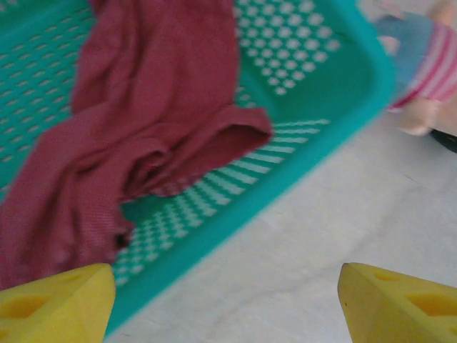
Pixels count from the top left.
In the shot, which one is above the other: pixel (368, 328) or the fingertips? In the shot, the fingertips are above pixel (368, 328).
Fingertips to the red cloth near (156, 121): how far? Looks like 0.154 metres.
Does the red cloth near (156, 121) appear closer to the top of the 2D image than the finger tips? Yes.
